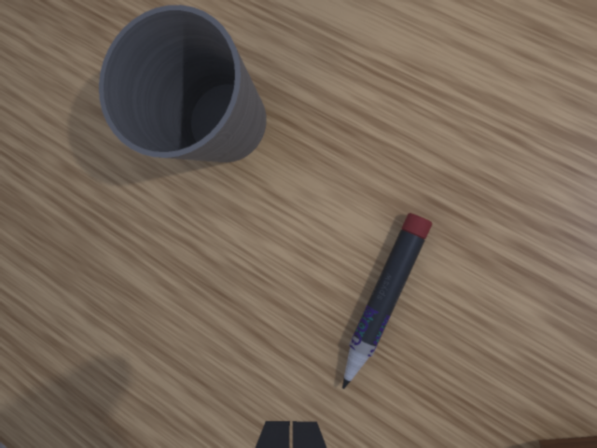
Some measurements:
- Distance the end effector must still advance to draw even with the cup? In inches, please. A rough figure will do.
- approximately 9 in
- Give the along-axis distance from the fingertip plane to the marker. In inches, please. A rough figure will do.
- approximately 6 in
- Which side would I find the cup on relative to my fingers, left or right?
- left
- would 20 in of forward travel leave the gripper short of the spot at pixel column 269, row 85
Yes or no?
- no
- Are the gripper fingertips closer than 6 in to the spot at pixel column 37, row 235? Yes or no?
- no
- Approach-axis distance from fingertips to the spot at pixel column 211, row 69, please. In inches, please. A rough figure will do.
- approximately 9 in
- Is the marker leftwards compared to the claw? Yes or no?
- no
